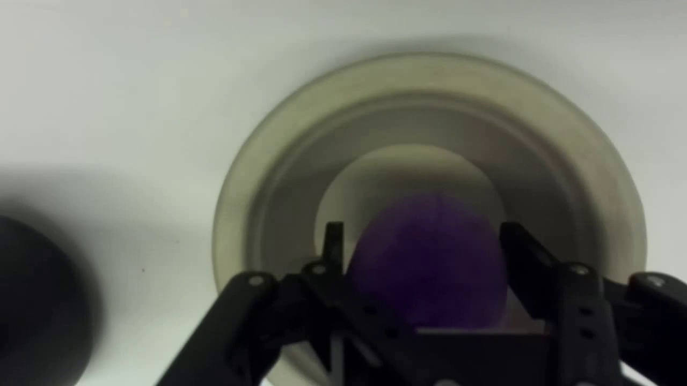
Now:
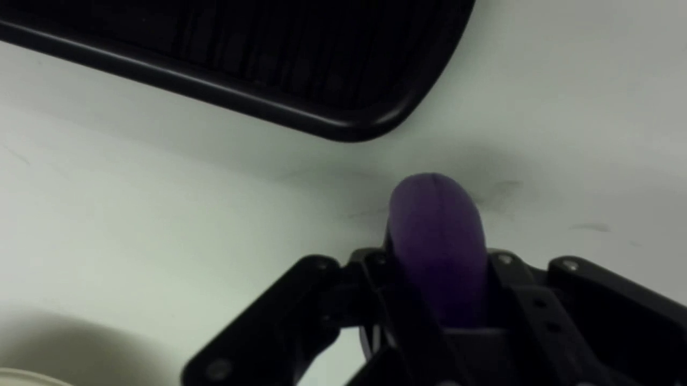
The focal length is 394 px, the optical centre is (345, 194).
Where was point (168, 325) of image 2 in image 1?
[517, 44]
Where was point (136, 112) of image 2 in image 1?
out of view
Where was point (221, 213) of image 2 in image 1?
out of view
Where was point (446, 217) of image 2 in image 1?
moved
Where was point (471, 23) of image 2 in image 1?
out of view
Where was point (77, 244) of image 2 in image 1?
out of view
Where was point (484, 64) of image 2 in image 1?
out of view
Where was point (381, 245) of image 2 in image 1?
on the gripper
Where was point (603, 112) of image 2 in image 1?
out of view
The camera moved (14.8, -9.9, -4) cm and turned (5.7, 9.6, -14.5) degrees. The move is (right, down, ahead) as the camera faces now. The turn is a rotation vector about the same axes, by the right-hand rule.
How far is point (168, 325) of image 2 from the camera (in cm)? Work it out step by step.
Match in image 1: (517, 44)
Lens distortion: small
Without the rotation = (517, 44) rotated by (-5.7, -9.6, 14.5) degrees = (464, 130)
Shift in x = 464 - 168 = 296 px
Pixels from centre = 464 - 345 = 119 px
Depth = (focal length * move right - pixels from centre * move ahead) / shift = (394 * 14.8 - 119 * (-4)) / 296 = (5831.2 - (-476)) / 296 = 6307.2 / 296 = 21.3 cm
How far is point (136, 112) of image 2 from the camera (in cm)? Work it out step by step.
Match in image 1: out of view, so can't triangulate
Estimated depth ~ 20.0 cm
